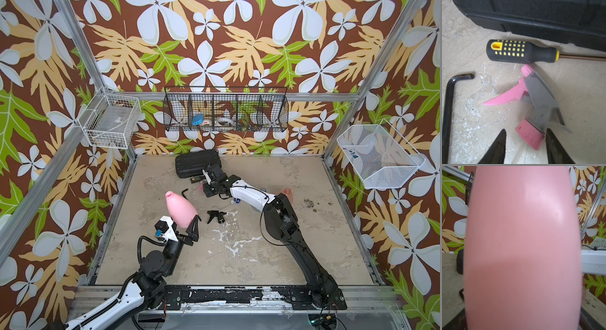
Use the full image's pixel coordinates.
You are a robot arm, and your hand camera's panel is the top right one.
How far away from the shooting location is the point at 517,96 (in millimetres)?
114

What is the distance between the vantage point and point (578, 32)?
9.5 centimetres

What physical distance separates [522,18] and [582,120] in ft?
0.431

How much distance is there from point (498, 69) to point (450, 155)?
0.420 feet

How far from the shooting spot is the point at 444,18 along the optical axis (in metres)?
0.181

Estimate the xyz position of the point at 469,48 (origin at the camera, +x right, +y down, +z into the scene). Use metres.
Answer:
(-0.092, -0.053, 0.157)

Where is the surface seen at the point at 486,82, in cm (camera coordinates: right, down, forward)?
(-5.6, 0.1, 14.0)

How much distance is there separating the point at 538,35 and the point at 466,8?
0.315 ft

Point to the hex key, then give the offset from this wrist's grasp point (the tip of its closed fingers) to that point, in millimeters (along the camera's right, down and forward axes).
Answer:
(447, 113), offset (-115, -7, 41)

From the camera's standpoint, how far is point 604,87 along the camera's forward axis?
114 millimetres

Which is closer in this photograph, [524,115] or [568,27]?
[568,27]

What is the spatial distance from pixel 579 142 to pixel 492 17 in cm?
17.5

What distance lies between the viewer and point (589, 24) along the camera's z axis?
84mm

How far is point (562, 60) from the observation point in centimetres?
12.8

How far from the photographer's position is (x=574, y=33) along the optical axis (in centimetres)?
9.6

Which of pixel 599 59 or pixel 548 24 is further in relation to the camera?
pixel 599 59

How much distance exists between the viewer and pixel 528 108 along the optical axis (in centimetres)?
12.3

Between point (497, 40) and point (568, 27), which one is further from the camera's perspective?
point (497, 40)

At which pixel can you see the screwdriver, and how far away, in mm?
(522, 51), 115 mm
